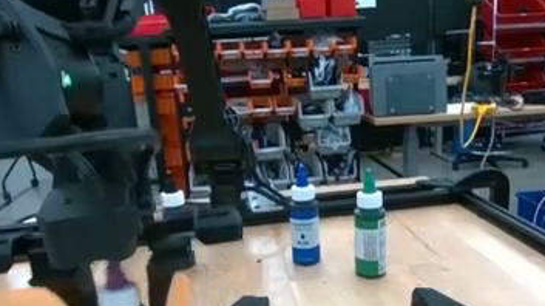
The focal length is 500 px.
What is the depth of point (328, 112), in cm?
220.3
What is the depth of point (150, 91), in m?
2.381
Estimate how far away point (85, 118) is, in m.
0.277
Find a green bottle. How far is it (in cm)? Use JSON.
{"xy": [369, 212], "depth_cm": 52.6}
